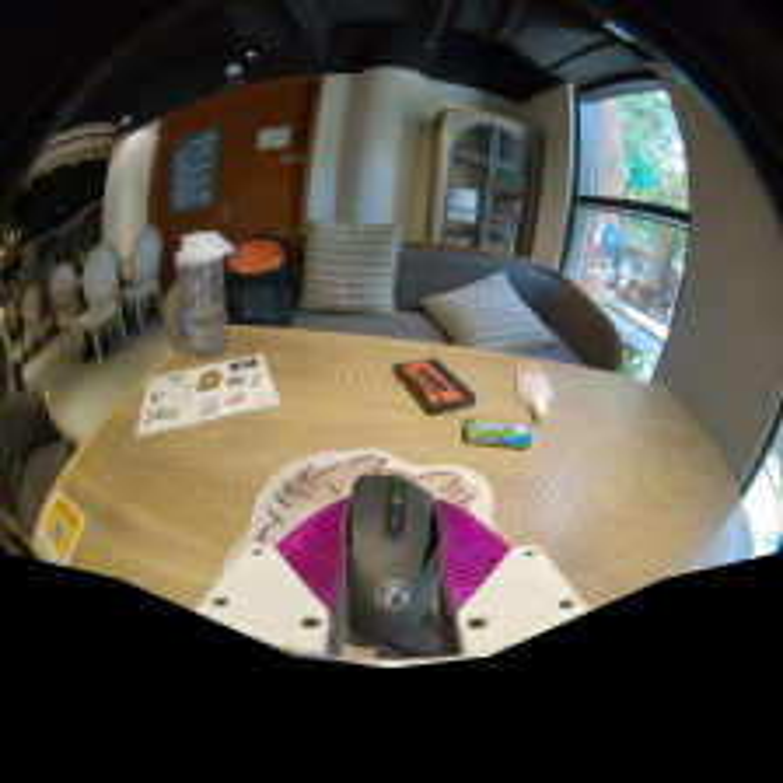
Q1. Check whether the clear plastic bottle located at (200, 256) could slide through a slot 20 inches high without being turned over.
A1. Yes

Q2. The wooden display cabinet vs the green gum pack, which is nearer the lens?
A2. The green gum pack

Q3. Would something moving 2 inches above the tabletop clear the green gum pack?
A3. Yes

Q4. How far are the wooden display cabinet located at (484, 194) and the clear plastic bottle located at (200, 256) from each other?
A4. 90.5 inches

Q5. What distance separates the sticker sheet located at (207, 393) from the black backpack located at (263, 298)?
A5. 33.0 inches

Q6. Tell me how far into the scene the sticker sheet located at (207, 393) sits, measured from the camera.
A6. 15.7 inches

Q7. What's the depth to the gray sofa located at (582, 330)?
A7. 46.5 inches

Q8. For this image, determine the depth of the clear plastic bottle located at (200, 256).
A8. 14.8 inches

